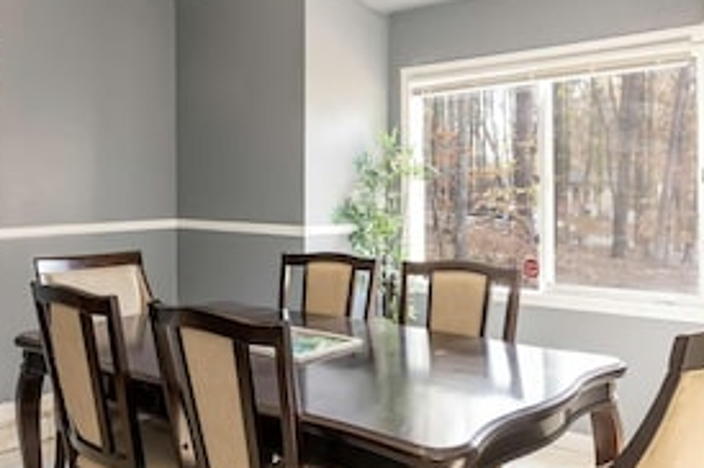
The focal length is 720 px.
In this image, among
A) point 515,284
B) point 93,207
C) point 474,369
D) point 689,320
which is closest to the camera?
point 474,369

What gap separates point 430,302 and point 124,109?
2.35 metres

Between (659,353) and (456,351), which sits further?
(659,353)

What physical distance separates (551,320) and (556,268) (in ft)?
0.91

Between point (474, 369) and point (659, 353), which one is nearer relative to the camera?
point (474, 369)

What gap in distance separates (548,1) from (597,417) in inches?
90.5

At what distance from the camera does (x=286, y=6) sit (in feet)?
12.7

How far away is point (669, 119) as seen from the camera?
3.46 metres

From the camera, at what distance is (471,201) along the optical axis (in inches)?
164

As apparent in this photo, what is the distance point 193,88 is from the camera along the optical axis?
439 centimetres

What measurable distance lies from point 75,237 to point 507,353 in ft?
8.78

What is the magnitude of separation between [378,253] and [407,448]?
2437mm

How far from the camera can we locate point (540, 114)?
12.7 ft

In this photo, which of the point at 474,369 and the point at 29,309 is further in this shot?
the point at 29,309

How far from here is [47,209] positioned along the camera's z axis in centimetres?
389

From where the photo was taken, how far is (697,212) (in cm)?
338

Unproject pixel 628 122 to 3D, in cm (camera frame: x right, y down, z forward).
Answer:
(134, -56, 358)

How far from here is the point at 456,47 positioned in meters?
4.05

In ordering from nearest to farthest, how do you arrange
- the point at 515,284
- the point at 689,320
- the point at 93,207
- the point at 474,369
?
the point at 474,369
the point at 515,284
the point at 689,320
the point at 93,207

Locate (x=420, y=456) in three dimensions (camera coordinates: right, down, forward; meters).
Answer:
(0.14, 0.46, 1.55)

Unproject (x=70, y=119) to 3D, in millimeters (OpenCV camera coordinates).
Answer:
(-1608, -658, 3968)

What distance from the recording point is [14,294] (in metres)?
3.76

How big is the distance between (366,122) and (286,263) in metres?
1.29
